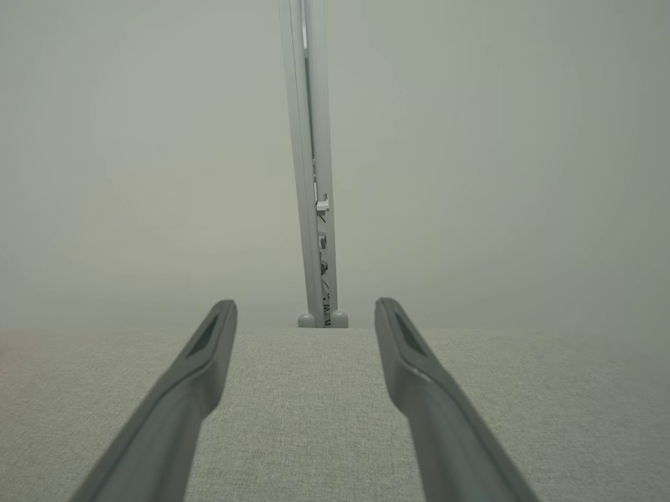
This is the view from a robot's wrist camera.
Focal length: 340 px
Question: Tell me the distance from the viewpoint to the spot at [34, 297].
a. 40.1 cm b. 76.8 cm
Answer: b

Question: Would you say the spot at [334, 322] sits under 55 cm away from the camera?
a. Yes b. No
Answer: b

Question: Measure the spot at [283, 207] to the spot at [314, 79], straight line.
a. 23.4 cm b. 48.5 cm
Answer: a

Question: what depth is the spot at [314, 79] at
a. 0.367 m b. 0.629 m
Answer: b

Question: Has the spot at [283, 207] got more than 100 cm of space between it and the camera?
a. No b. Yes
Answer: a

